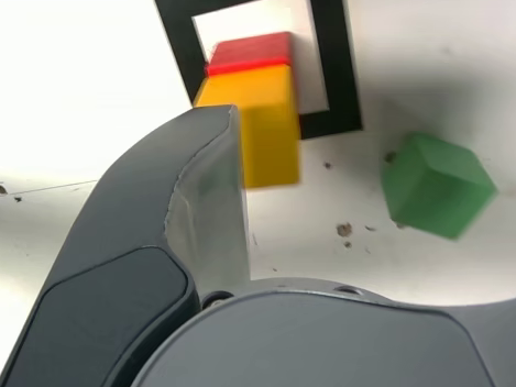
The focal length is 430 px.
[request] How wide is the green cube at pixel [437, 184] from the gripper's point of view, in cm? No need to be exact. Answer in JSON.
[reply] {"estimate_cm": 6}
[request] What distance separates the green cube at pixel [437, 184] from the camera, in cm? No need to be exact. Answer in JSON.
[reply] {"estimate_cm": 22}
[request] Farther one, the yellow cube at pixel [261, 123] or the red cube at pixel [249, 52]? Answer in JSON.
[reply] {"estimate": "red cube"}
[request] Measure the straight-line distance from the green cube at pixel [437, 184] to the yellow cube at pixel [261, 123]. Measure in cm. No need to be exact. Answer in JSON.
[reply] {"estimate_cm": 11}
